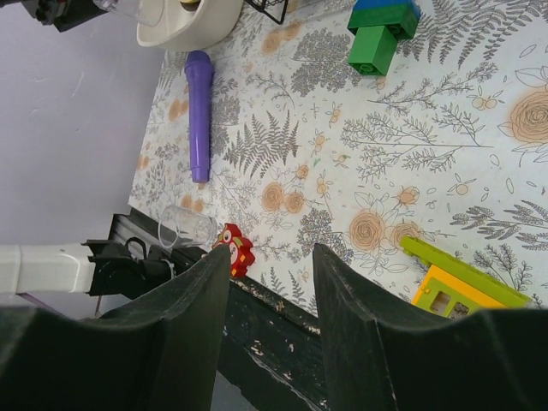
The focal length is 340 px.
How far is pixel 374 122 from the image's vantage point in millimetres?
357

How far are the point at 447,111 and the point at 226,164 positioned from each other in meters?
0.326

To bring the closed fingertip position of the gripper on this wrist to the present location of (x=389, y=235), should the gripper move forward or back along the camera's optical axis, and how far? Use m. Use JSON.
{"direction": "forward", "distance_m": 0.179}

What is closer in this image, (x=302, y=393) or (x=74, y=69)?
(x=302, y=393)

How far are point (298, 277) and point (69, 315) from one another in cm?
66.6

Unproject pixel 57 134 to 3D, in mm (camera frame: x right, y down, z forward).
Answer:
(-453, -156, 696)

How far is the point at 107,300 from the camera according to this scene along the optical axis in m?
0.793

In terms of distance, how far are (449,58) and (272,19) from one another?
0.264 meters

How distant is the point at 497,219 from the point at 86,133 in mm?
773

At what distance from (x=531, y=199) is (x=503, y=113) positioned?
0.246ft

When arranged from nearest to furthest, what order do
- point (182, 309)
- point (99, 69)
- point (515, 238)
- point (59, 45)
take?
point (182, 309) < point (515, 238) < point (59, 45) < point (99, 69)

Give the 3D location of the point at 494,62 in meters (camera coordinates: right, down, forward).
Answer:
(0.188, -0.126, 0.284)

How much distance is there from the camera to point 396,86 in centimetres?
34.6

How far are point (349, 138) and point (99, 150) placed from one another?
0.616 meters

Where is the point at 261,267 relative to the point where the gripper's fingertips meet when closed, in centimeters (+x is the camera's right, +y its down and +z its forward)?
(-1.5, 5.8, 29.5)

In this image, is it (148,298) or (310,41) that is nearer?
(148,298)

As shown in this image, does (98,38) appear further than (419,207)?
Yes

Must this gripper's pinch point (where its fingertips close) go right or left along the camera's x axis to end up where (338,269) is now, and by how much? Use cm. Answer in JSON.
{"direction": "right", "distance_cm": 2.2}

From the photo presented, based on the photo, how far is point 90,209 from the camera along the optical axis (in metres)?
0.774

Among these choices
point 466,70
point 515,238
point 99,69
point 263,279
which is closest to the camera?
point 515,238

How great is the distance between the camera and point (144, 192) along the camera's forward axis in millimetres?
730

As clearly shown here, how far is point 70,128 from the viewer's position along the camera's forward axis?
27.93 inches

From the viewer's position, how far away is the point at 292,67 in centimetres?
45.8

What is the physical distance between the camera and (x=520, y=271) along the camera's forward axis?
0.251 m

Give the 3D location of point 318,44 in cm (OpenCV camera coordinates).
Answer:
(5.6, -21.2, 43.1)

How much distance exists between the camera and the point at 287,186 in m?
0.434

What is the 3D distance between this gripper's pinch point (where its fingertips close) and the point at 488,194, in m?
0.218
